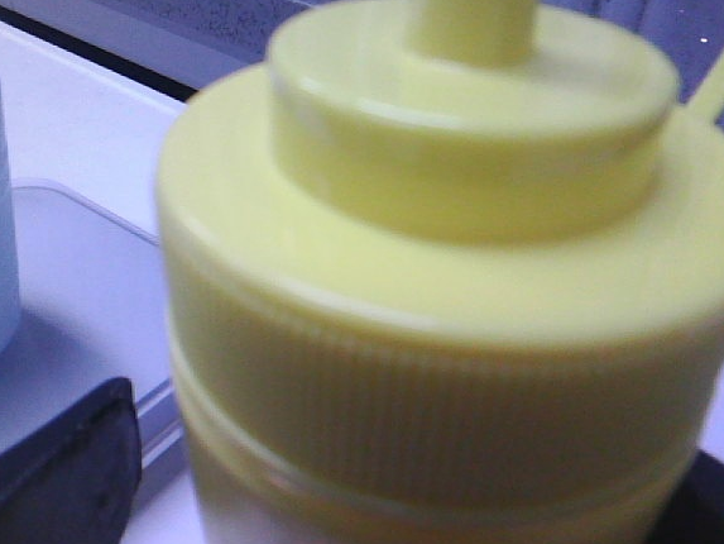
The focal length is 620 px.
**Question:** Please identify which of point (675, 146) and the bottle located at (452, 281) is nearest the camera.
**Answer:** the bottle located at (452, 281)

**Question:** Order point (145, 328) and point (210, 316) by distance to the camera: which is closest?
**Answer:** point (210, 316)

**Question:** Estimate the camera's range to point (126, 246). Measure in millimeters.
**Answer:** 251 mm

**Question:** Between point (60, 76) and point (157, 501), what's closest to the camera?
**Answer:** point (157, 501)

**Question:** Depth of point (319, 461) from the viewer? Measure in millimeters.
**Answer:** 65 mm

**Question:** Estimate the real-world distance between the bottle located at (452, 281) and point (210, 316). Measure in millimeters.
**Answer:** 26 mm

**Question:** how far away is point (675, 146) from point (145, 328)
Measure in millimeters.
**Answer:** 180 mm

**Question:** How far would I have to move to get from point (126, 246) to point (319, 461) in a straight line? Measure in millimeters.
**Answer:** 209 mm

